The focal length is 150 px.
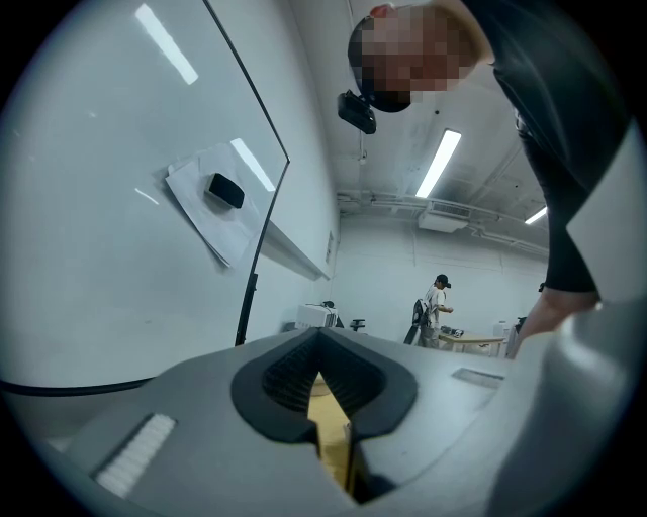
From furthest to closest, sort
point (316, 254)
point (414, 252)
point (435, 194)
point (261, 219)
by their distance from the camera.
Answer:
point (414, 252) → point (435, 194) → point (316, 254) → point (261, 219)

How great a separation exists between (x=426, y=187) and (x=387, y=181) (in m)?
0.811

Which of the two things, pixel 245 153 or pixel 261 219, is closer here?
pixel 245 153

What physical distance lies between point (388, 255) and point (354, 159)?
6.967 feet

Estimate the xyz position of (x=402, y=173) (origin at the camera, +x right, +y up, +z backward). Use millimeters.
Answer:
(1426, 1512, -2357)

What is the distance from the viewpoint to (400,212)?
3247 mm

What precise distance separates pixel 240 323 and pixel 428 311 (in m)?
2.586

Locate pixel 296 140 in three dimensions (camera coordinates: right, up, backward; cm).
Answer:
(-21.6, 94.7, -105.4)

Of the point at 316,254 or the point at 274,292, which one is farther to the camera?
the point at 316,254

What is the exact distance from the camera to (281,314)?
148.0cm

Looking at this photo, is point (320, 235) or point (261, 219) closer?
point (261, 219)

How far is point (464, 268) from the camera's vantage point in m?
2.803

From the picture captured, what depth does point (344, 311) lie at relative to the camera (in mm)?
3075

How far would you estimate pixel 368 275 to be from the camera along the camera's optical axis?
3204mm

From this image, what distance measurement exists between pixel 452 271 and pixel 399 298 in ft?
4.722

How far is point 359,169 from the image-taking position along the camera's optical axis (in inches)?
90.59

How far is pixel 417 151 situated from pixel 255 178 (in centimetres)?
263.4

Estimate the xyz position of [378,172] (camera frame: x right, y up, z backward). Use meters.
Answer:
(0.999, 1.544, -2.468)

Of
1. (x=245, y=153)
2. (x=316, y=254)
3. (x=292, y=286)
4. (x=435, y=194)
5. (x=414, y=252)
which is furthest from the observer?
(x=414, y=252)

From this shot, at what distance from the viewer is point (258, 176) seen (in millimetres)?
493

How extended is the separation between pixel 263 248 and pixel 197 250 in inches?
31.94

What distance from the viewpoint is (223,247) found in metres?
0.390

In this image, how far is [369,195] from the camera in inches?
110.27
